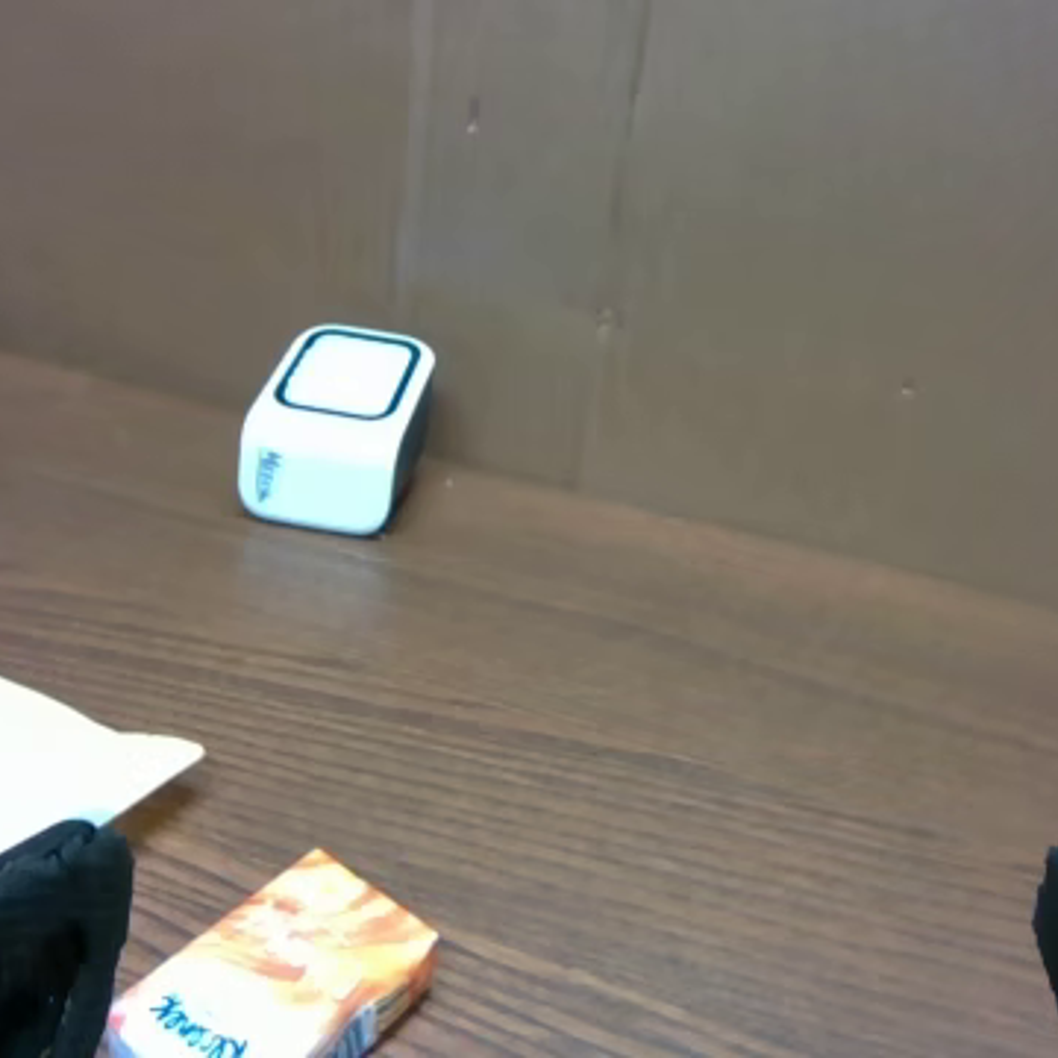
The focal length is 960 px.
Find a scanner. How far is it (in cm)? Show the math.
Location: (339, 430)
Opposite edges: (247, 412), (418, 443)
Size in the image = √((418 − 247)² + (443 − 412)²) = 174 px
True size ≈ 9.7 cm
Depth = focal length × true size / size in the image = 960 × 9.7 / 174 = 53.5 cm
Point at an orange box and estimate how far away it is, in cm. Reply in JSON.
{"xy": [274, 971], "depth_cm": 25.7}
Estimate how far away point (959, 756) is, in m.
0.439
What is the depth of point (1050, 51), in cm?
49.2
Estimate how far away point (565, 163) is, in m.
0.583
